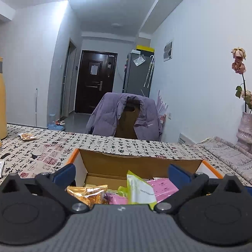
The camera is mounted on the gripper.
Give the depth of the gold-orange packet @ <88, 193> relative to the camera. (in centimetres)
Approximately 18.4 cm

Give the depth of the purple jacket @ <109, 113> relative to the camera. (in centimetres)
Approximately 114.3 cm

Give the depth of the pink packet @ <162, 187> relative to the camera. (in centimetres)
Approximately 26.6 cm

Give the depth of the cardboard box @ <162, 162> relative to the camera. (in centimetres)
Approximately 33.5 cm

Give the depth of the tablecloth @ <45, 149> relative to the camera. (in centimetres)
Approximately 41.3 cm

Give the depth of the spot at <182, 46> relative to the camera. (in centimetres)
Approximately 161.9 cm

